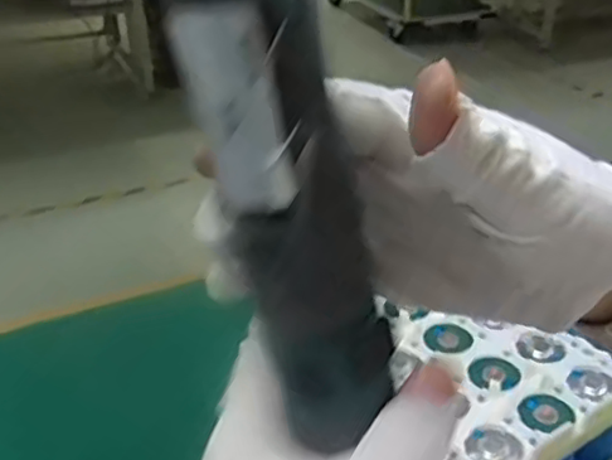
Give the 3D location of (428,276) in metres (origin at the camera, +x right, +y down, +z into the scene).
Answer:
(0.043, 0.016, 0.257)

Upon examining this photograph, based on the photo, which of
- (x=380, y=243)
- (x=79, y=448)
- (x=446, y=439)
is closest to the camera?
(x=446, y=439)

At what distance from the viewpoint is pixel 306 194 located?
0.634 feet

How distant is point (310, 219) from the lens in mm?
195

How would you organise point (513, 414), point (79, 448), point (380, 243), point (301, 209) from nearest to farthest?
1. point (301, 209)
2. point (380, 243)
3. point (513, 414)
4. point (79, 448)

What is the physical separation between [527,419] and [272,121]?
306mm

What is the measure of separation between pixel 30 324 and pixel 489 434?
0.535 m

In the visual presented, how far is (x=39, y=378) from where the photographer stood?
0.714 m

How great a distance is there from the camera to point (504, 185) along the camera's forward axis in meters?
0.201

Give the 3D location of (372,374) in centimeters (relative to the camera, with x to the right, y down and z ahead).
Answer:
(2.0, 4.2, 21.9)

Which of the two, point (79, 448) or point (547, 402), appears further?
point (79, 448)

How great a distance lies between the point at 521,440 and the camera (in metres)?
0.409

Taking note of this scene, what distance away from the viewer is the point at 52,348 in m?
0.747

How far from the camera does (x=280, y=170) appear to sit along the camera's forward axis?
0.191m

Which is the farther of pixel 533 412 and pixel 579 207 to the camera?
pixel 533 412

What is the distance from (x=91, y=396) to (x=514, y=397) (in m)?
0.399

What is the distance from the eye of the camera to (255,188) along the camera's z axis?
0.641 ft

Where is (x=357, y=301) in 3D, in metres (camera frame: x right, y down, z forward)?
(0.015, 0.020, 0.212)

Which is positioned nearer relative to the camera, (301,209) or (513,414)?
(301,209)

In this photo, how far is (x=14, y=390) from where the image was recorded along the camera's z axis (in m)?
0.698

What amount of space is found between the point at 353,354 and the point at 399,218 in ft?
0.167

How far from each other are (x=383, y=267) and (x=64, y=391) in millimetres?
510

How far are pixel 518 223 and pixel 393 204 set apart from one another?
44mm
